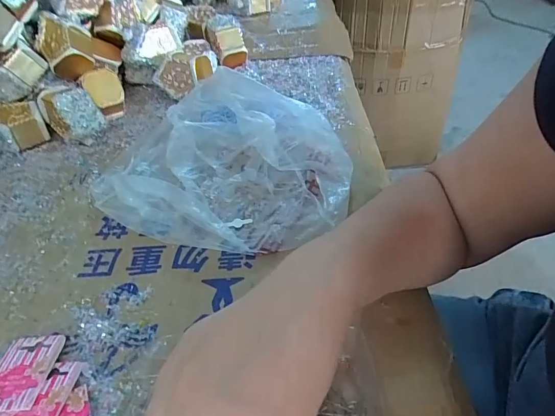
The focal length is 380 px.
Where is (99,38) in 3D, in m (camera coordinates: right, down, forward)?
(-0.267, -0.255, 0.577)

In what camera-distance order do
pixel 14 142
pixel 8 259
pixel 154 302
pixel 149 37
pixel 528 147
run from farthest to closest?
1. pixel 149 37
2. pixel 14 142
3. pixel 8 259
4. pixel 154 302
5. pixel 528 147

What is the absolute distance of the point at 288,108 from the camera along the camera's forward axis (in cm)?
49.3

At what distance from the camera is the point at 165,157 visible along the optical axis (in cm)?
48.0

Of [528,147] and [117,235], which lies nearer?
[528,147]

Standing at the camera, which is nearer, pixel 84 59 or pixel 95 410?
pixel 95 410

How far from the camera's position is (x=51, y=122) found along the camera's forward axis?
519 millimetres

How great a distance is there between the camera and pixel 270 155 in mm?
446

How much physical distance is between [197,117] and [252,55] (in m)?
0.215

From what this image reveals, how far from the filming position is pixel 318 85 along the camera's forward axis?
0.605 m

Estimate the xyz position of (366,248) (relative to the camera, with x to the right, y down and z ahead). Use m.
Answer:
(0.058, 0.027, 0.252)

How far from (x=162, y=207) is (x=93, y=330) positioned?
0.461ft

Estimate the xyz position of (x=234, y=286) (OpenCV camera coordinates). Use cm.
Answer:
(-3.9, 7.1, 34.7)

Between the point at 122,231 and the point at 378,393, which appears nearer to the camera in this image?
the point at 378,393

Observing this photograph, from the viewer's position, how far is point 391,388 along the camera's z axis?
0.922 ft

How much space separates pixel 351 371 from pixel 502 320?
23.9 cm

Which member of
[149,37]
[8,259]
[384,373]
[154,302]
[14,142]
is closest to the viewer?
[384,373]

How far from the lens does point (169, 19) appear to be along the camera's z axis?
66.1 centimetres

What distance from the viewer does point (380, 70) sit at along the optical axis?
1.272 meters

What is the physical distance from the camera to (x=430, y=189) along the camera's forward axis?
32.4 cm

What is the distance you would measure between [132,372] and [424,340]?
9.07 inches

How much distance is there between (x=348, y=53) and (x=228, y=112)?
0.983 feet

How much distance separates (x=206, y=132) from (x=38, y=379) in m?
0.319
